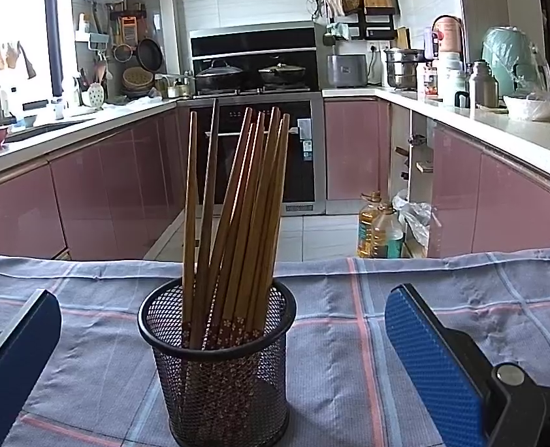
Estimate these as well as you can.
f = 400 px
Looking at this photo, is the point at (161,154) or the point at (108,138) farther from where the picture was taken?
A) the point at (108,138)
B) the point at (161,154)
B
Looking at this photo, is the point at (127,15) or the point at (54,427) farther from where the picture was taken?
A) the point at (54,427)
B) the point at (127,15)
B
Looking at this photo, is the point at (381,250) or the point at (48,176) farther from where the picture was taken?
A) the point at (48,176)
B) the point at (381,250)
B
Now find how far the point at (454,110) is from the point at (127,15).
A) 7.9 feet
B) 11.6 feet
A
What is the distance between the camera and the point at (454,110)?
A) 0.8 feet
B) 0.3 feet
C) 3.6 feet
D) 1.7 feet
C
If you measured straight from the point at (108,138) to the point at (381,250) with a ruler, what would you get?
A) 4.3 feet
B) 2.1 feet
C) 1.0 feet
A
